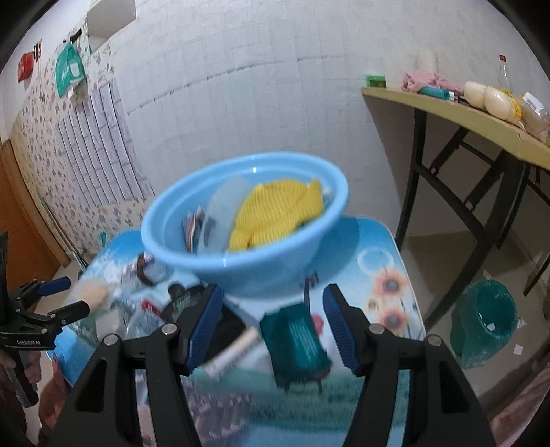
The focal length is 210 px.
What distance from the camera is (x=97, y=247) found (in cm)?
118.5

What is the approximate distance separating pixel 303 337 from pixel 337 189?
0.15 metres

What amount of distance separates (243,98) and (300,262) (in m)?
0.61

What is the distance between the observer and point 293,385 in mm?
148

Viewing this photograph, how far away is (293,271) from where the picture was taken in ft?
0.74

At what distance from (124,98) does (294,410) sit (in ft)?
3.33

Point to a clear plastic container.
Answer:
(223,210)

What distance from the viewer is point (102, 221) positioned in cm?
100.9

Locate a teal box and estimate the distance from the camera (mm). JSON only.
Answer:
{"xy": [296, 344], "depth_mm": 172}

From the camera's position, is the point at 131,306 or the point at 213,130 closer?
the point at 131,306

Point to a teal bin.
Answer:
[481, 316]

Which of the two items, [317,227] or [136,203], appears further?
[136,203]

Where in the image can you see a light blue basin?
(261, 265)

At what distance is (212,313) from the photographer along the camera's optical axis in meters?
0.10

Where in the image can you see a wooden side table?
[481, 113]

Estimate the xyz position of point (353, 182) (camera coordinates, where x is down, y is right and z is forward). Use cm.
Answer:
(-18.9, 30.6, 74.5)

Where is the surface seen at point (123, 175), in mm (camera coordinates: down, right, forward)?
(-271, -712, 797)

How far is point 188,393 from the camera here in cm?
14.6

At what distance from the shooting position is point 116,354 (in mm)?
53

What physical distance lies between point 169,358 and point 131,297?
26.8 centimetres

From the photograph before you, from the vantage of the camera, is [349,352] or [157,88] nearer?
[349,352]

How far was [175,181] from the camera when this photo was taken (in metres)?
0.81
